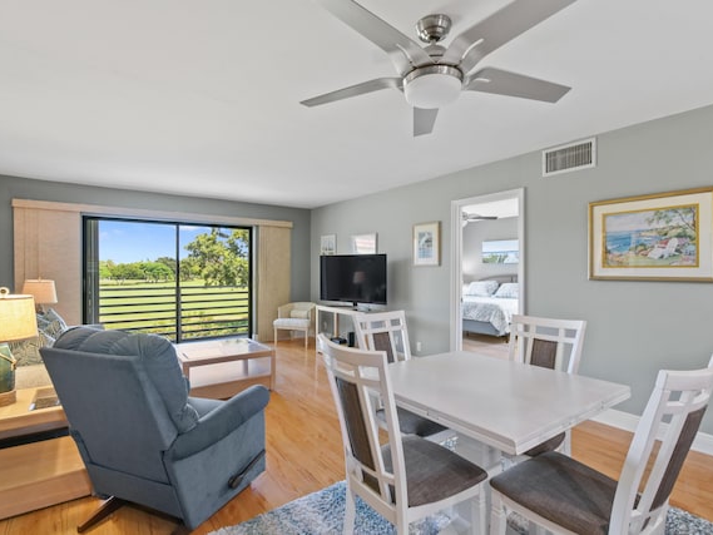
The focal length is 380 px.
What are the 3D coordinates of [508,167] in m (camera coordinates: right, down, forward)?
(1.52, -1.01, 3.83)

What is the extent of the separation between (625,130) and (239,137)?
310 cm

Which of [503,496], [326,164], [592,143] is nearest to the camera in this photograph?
[503,496]

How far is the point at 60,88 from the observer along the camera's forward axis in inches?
90.3

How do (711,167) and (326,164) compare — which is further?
(326,164)

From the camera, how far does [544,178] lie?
354 centimetres

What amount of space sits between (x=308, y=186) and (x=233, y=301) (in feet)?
8.50

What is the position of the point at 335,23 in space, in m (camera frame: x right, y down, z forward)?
(-0.10, -1.10, 1.70)

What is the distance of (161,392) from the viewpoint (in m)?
1.59

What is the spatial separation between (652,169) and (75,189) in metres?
6.26

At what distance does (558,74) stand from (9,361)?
11.5 ft

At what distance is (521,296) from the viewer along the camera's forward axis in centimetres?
367

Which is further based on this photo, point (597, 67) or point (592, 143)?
point (592, 143)

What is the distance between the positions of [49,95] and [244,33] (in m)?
1.58

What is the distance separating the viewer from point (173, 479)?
5.31 feet

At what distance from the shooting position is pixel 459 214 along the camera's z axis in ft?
14.3

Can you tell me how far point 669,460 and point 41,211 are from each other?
20.0ft

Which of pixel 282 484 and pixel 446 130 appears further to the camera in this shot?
pixel 446 130

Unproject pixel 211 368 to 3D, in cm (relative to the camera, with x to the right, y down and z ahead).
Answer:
(-165, 115, 423)

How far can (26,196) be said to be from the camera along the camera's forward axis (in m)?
4.60

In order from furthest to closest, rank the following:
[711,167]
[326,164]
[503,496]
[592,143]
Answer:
[326,164]
[592,143]
[711,167]
[503,496]

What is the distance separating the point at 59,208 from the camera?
15.4 ft

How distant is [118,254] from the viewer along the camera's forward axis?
213 inches
